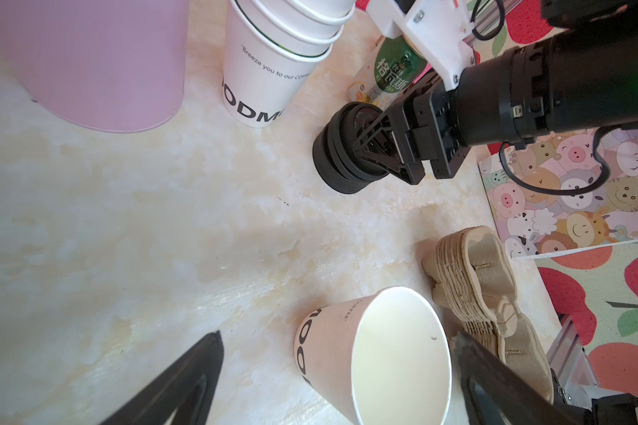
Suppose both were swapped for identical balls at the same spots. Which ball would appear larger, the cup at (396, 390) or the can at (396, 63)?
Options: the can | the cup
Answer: the cup
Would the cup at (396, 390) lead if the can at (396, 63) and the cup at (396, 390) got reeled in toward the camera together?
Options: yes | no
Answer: yes
